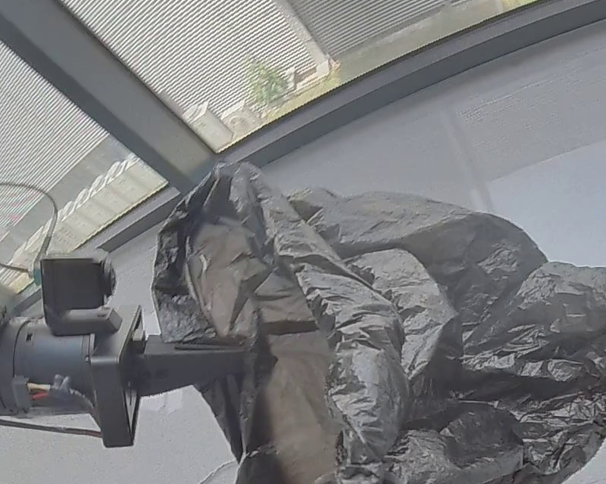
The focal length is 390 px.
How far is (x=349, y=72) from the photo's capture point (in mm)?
950

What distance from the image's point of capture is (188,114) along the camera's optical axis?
1.05 meters

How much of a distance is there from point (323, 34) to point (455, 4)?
12.38 inches

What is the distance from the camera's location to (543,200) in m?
0.56

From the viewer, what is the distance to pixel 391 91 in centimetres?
89.2

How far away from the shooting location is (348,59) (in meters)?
0.92

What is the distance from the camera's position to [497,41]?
75.7cm

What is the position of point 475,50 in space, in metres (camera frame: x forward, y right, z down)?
(0.783, 0.377, -0.439)

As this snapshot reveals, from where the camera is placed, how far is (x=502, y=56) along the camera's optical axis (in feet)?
2.54

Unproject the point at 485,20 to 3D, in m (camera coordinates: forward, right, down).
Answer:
(0.790, 0.411, -0.526)

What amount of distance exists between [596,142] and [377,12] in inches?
21.79

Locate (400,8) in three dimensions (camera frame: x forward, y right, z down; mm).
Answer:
(803, 209, -535)

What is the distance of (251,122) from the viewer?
1.08 m

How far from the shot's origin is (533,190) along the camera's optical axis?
57.7 centimetres
